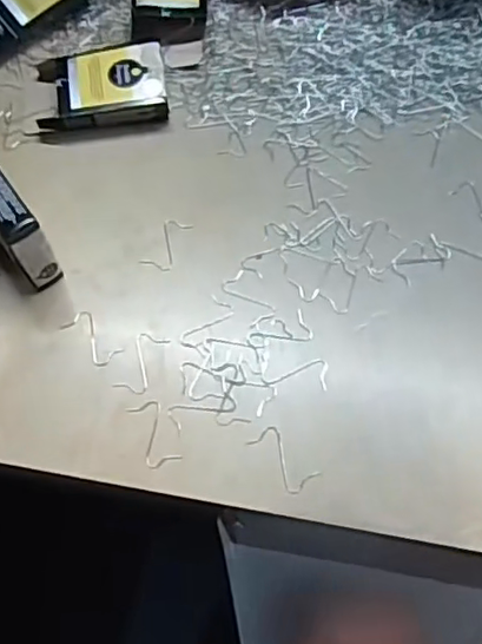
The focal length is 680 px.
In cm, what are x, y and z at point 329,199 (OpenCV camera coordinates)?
(5.5, -7.6, 42.5)

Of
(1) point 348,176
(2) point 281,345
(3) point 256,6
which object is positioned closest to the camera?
(2) point 281,345

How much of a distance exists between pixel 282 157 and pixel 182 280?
111mm

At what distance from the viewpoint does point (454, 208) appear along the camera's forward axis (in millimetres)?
423

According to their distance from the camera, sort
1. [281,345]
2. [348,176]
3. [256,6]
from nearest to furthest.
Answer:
[281,345] → [348,176] → [256,6]

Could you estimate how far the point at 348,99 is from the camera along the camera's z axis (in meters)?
0.461

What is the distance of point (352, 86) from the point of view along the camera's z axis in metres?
0.466

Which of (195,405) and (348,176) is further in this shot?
(348,176)

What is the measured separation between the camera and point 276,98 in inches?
18.22

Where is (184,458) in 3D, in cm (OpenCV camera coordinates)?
(-2.9, 7.0, 34.8)

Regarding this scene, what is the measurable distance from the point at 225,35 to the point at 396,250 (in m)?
0.211

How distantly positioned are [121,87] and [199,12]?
3.32 inches

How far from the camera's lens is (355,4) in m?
0.500

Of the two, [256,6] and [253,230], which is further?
[256,6]

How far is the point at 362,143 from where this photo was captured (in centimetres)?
44.6

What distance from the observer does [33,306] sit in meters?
0.387

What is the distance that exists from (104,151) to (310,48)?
0.546 ft

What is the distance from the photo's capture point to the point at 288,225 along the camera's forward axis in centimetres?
41.6

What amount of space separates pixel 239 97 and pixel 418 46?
0.438 ft

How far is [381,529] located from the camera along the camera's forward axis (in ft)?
1.102

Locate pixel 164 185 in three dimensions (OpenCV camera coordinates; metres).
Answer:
(-0.049, -0.087, 0.429)

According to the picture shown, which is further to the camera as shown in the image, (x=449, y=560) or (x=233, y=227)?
(x=233, y=227)

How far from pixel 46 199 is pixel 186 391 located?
156mm
